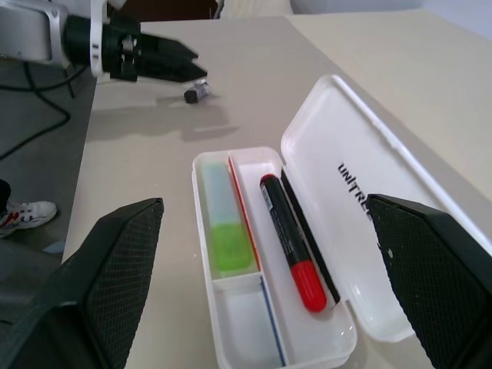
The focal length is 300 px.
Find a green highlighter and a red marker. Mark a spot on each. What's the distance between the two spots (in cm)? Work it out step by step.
Green highlighter: pixel (227, 233), depth ≈ 23.9 cm
Red marker: pixel (290, 241), depth ≈ 23.2 cm
Gap in the image plane ≈ 4.8 cm
Depth gap = 23.9 - 23.2 = 0.7 cm
Distance = √(gap in the image plane² + depth gap²) = √(4.8² + 0.7²) = 4.9 cm
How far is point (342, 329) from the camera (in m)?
0.204
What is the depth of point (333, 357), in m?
0.190
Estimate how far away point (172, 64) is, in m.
0.316
